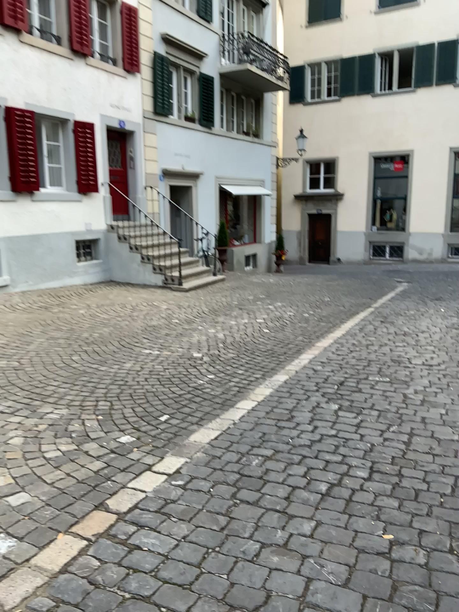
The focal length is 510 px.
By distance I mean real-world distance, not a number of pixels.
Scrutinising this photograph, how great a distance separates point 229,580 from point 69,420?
1.82m

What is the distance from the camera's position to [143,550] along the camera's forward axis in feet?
6.76

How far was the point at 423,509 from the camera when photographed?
234 cm

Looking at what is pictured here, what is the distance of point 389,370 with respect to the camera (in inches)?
181

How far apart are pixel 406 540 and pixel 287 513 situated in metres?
0.51

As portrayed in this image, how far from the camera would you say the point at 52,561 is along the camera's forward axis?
1.99 meters

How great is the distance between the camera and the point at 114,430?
3.22 metres

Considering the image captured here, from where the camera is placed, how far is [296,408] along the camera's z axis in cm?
369

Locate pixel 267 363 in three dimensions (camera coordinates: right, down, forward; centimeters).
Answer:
(36, 57, 492)

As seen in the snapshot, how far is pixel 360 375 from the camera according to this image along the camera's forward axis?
4488 mm

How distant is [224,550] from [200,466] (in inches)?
29.3

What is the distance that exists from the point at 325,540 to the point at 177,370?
8.70 feet

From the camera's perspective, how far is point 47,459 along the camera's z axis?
279 cm

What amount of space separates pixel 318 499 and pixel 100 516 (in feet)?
3.31

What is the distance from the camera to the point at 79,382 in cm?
415

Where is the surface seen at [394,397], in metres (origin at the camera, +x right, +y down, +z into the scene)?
(1.26, 0.71, 3.91)

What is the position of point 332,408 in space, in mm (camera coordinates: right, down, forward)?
(732, 752, 3658)
